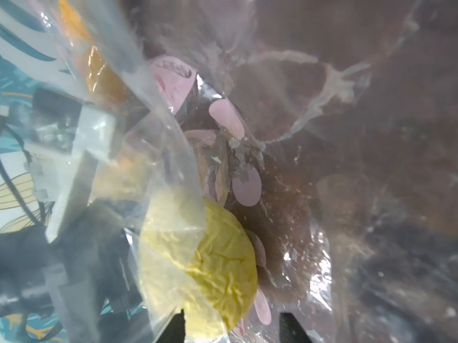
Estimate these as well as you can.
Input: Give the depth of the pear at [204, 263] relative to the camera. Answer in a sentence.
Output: I'd estimate 0.130 m.
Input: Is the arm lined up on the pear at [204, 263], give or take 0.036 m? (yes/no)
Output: yes
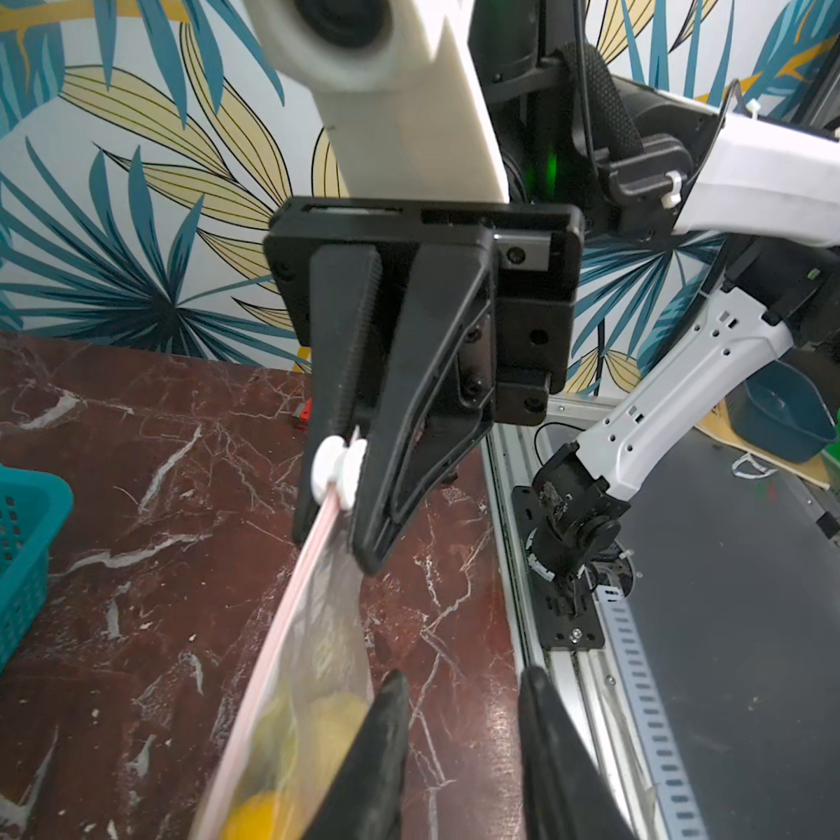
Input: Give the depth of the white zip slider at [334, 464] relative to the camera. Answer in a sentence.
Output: I'd estimate 0.111 m.
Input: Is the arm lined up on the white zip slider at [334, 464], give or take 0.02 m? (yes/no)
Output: no
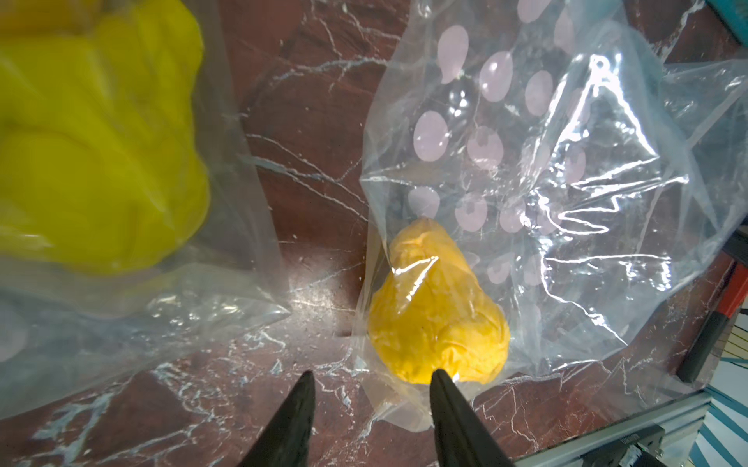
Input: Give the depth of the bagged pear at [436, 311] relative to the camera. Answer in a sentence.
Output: I'd estimate 0.125 m.
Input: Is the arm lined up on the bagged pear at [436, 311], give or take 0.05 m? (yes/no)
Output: yes
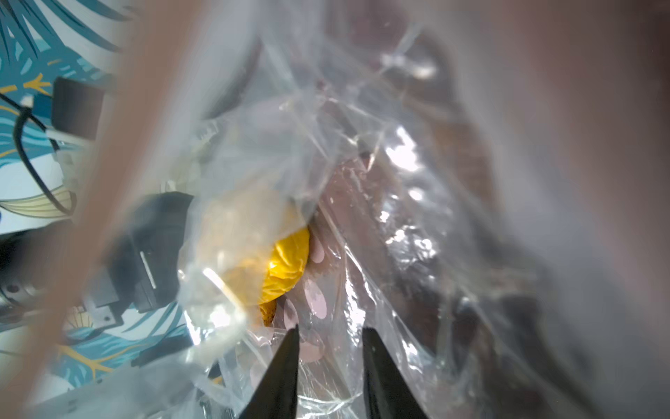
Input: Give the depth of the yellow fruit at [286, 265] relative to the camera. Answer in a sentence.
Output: I'd estimate 0.134 m.
